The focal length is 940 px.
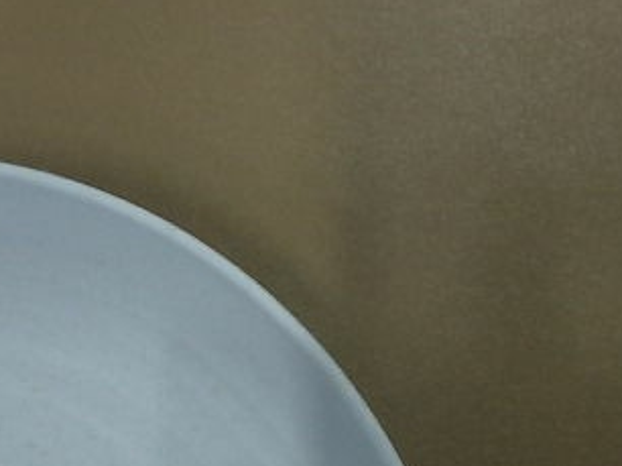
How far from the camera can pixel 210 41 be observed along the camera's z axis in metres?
0.22

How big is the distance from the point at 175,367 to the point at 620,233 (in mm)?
96

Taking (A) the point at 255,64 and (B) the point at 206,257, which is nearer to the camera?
(B) the point at 206,257

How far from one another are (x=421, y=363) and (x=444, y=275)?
1.9 centimetres

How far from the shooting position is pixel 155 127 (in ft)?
0.71

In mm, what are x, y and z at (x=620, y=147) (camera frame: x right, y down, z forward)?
(67, -19, 199)

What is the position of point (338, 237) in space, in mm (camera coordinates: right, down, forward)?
(6, 1, 202)

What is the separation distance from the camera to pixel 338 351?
0.639ft

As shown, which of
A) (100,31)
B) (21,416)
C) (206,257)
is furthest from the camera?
(100,31)

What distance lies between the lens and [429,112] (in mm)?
208

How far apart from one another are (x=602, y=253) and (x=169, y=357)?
91mm

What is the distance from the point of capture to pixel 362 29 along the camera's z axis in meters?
0.22

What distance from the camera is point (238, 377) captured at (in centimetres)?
18.5

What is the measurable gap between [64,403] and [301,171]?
6.9cm

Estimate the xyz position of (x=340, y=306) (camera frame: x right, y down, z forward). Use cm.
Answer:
(0.6, 1.5, 19.7)

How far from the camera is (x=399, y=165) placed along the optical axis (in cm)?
20.5

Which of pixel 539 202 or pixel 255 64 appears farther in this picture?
pixel 255 64

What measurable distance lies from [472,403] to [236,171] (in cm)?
7.2

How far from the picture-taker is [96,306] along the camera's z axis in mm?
192

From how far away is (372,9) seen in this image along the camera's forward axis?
0.717 ft

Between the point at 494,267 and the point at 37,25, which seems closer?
the point at 494,267

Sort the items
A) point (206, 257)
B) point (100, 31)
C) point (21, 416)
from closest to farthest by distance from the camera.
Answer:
point (206, 257) → point (21, 416) → point (100, 31)

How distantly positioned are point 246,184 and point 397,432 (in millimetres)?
63
